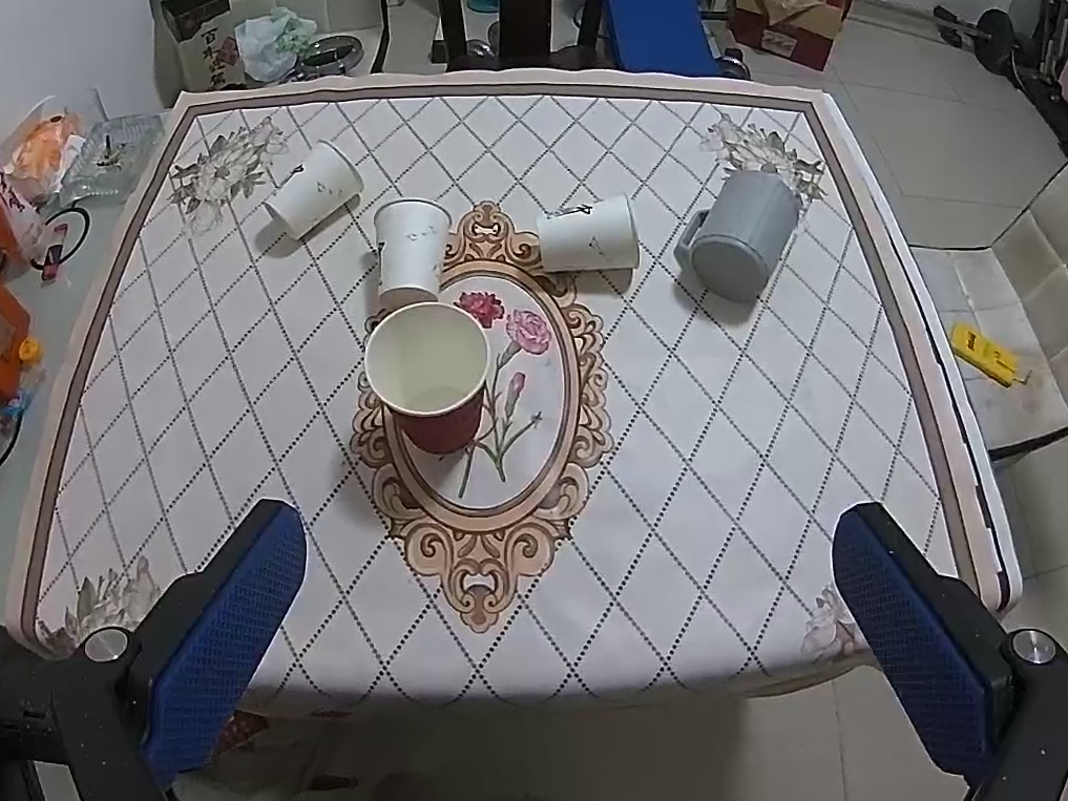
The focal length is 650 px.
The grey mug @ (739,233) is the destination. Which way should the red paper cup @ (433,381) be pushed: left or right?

Right

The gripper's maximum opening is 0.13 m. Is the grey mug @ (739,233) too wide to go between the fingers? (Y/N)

N

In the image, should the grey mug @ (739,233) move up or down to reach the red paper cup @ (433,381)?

Down

